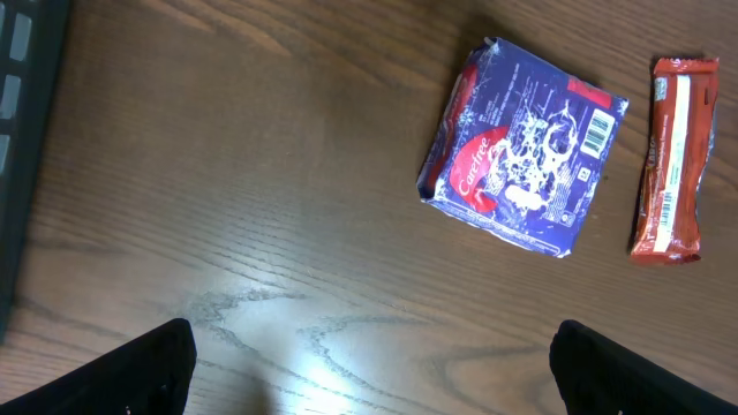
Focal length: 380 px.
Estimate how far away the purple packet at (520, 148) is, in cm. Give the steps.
Actual span ≈ 12.6 cm
Edges: (488, 231), (553, 66)
Apparent span = √((553 - 488)² + (231 - 66)²) = 177 px
Depth = focal length × actual span / apparent span = 380 × 12.6 / 177 = 27.1 cm
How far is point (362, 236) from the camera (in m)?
0.314
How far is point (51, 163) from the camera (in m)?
0.278
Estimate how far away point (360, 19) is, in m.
0.295
